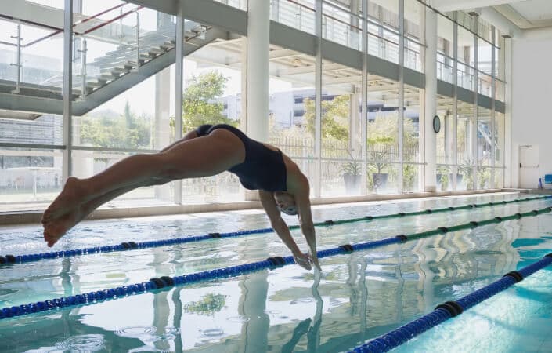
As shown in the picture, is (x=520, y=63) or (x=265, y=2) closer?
(x=265, y=2)

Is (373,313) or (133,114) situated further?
(133,114)

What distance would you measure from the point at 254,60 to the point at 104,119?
3.43 metres

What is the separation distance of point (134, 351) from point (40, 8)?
23.8ft

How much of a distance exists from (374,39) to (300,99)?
408 cm

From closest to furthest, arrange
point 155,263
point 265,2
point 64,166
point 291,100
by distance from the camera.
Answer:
1. point 155,263
2. point 64,166
3. point 265,2
4. point 291,100

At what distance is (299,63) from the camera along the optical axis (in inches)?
591

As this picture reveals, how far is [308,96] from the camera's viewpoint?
18.0 m

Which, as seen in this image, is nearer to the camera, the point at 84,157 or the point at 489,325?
the point at 489,325

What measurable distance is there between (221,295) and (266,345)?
104 centimetres

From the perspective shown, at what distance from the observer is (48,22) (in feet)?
26.6

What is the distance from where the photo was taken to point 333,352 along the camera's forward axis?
2.34 metres

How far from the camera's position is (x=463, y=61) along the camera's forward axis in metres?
22.2

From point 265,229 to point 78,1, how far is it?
16.5 ft

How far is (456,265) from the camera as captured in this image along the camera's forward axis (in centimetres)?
460

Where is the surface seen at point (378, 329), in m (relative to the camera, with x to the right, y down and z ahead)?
(0.51, 0.77, 2.68)

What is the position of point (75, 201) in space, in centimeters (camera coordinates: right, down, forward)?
(-92, 12, 244)

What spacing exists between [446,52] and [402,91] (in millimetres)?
7559

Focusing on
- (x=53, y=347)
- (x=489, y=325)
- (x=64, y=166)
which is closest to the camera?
(x=53, y=347)

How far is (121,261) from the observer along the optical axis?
4.69 meters

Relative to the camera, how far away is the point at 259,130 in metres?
10.8

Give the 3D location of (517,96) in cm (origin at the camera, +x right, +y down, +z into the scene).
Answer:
(1108, -364, 2448)

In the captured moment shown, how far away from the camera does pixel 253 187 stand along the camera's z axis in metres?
3.30
